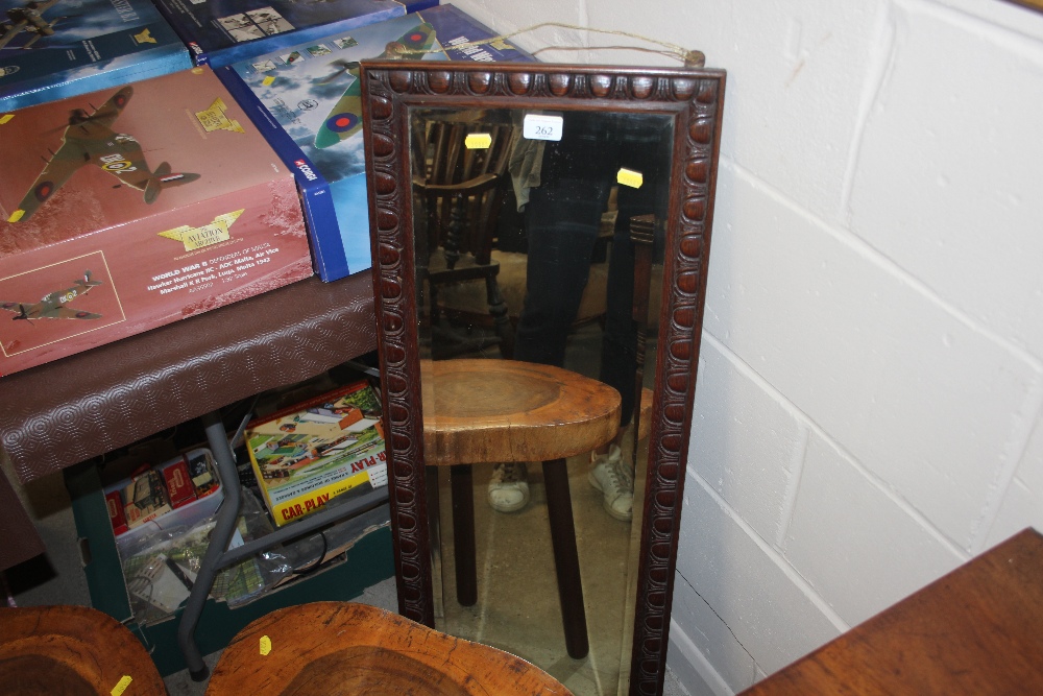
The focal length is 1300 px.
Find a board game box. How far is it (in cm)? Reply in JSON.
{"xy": [318, 451], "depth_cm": 208.2}
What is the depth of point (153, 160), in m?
1.581
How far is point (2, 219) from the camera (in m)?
1.493
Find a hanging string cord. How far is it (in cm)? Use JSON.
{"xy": [662, 51], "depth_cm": 151.0}
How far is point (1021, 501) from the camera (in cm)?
134.5
